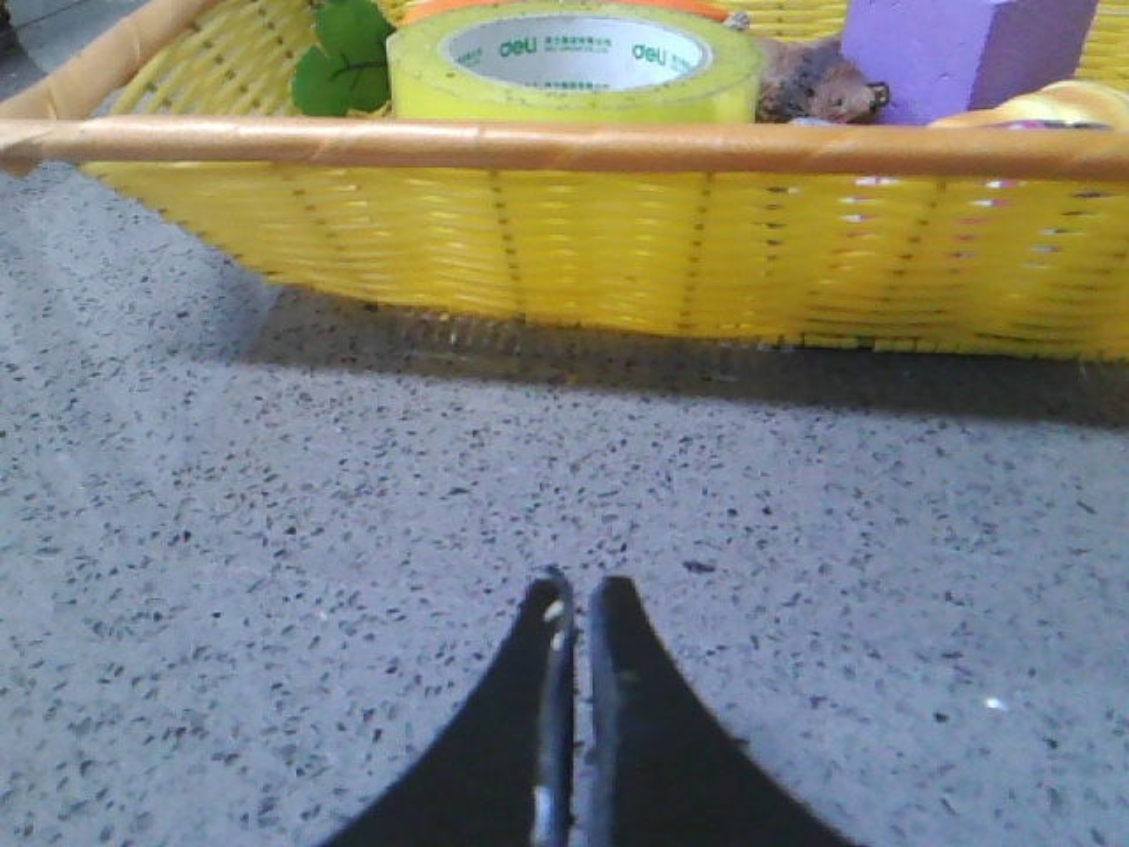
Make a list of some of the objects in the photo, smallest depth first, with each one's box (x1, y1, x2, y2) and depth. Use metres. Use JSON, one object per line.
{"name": "yellow basket", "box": [0, 0, 1129, 360], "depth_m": 0.186}
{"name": "yellow beige plastic object", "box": [931, 79, 1129, 131], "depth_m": 0.244}
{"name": "yellow green tape roll", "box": [388, 0, 762, 124], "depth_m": 0.303}
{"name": "purple block", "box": [843, 0, 1097, 124], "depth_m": 0.304}
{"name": "brown textured toy", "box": [757, 37, 889, 124], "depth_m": 0.319}
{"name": "green leaf-shaped object", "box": [293, 0, 393, 116], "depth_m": 0.322}

